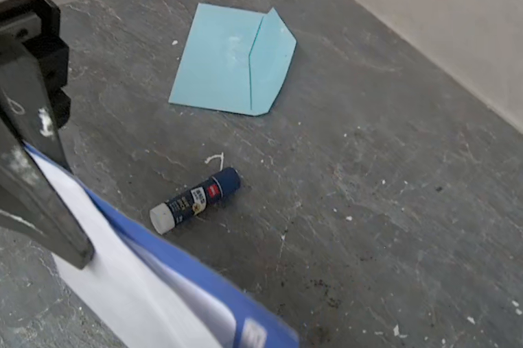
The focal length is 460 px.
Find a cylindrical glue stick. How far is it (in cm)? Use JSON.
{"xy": [221, 184], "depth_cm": 47.7}
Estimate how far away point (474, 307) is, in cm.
43.9
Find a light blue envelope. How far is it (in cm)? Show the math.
Position in the image: (239, 47)
Edge pixels: (186, 44), (285, 75)
Apparent size = √((285 - 186)² + (75 - 44)²) = 104 px
True size ≈ 14.9 cm
Depth = focal length × true size / apparent size = 460 × 14.9 / 104 = 65.9 cm
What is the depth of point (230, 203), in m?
0.49
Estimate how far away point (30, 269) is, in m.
0.42
